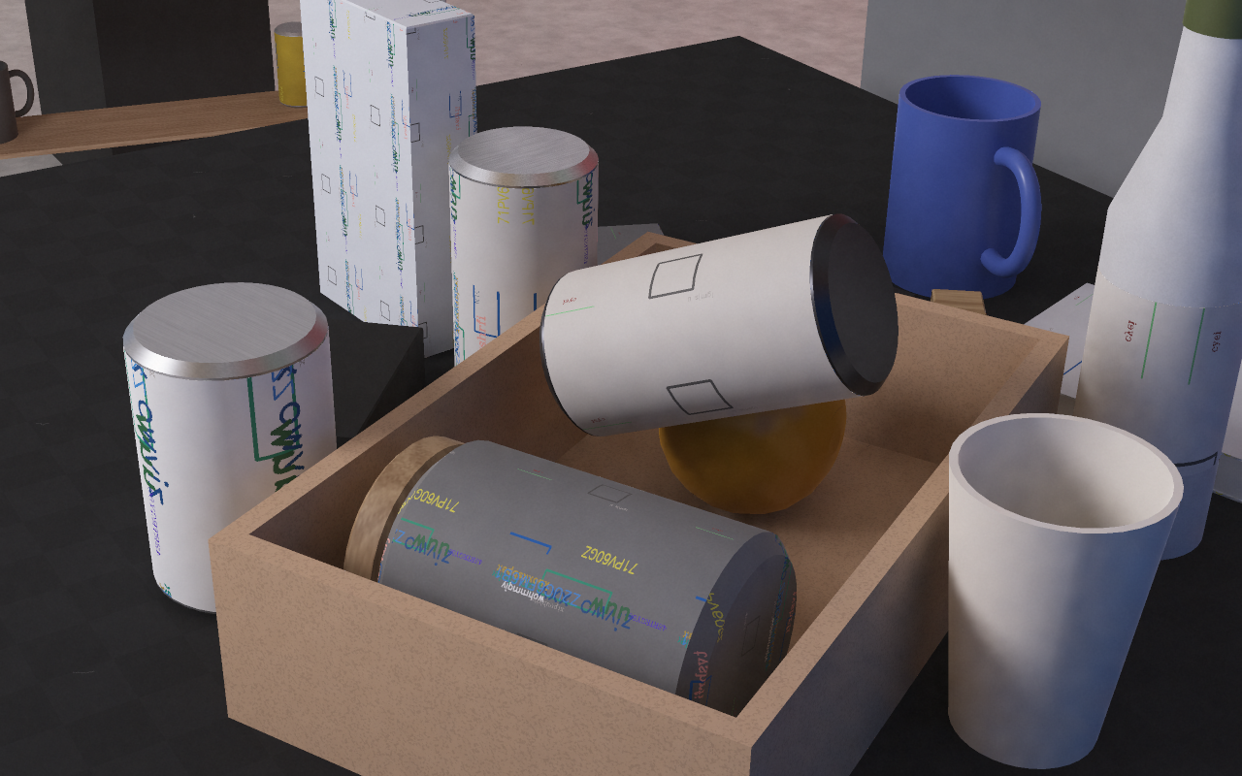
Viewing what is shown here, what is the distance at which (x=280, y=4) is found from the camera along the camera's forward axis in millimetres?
4120

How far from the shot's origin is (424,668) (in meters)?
0.543

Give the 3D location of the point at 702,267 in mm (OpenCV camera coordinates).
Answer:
(29, -44, 622)

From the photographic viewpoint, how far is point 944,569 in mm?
631

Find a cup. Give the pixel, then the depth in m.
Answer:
(1046, 580), 0.545 m

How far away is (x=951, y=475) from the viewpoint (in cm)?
56.4

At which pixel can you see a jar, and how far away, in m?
[581, 566], 0.552 m

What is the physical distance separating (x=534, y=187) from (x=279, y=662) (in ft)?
0.812

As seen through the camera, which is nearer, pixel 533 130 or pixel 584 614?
pixel 584 614

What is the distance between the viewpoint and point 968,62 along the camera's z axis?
1315 millimetres

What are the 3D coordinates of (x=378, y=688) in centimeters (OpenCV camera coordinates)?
(-7.8, 9.7, 55.9)

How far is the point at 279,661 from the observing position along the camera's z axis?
0.579 metres

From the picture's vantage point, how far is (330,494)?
2.004 ft

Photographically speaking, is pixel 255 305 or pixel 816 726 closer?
pixel 816 726

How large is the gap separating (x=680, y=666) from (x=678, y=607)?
1.8 centimetres

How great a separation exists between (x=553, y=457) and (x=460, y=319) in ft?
0.260

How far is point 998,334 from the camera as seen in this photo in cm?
72.1

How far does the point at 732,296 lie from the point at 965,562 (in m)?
0.124
